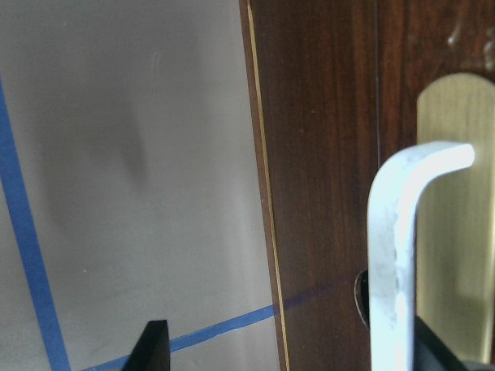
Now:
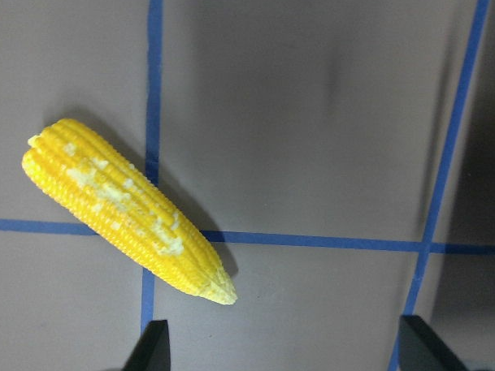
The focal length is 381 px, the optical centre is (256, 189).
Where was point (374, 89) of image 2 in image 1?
out of view
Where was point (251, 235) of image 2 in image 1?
out of view
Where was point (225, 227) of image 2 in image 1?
out of view
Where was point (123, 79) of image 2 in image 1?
out of view
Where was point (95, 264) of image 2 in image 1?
out of view
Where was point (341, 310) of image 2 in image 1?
out of view
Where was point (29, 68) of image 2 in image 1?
out of view
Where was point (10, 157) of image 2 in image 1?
out of view
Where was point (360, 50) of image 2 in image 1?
out of view
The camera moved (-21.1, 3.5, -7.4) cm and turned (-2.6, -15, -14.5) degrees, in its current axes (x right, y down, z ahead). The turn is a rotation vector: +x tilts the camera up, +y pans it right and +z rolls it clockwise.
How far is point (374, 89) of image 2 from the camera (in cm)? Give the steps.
Same point in image 1: out of view, so can't triangulate
Depth: about 30.0 cm
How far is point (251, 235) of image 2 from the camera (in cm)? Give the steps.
Same point in image 1: out of view, so can't triangulate
Depth: about 32.6 cm
